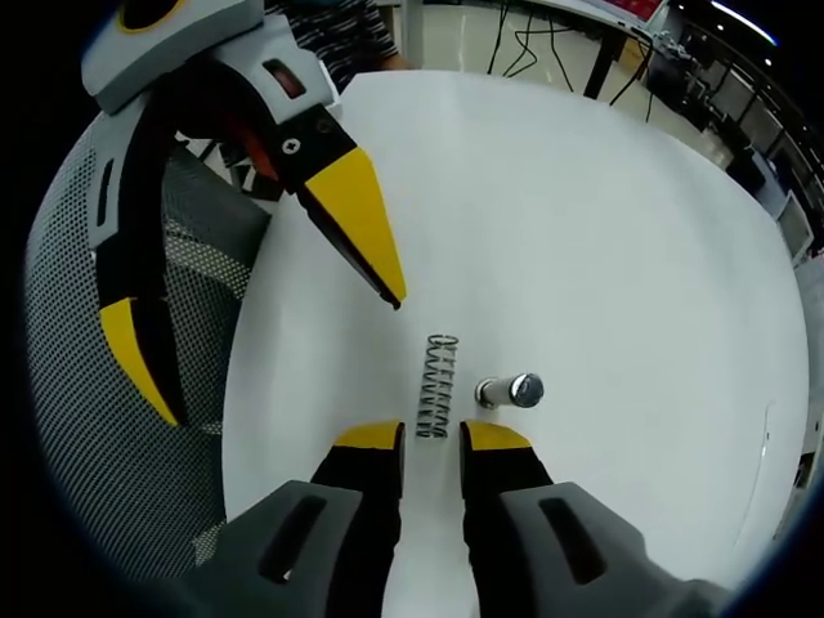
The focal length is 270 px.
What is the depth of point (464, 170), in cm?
18.9
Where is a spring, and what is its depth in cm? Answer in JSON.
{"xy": [438, 384], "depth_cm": 13.7}
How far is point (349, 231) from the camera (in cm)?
8.0
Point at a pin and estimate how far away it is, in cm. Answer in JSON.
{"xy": [511, 390], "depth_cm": 8.3}
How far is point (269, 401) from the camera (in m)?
0.136
